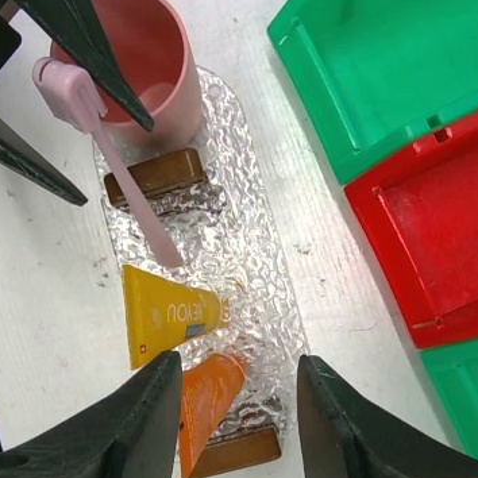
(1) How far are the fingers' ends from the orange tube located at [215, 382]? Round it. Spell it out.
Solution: Thirteen centimetres.
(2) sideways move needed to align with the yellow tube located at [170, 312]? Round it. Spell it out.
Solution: Left four centimetres.
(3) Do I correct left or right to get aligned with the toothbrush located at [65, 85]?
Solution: Left.
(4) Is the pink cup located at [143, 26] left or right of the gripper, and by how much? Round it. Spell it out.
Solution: Left six centimetres.
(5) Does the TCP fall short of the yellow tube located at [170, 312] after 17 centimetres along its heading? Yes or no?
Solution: No.
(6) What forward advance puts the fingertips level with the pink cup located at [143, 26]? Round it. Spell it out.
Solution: Twenty-five centimetres.
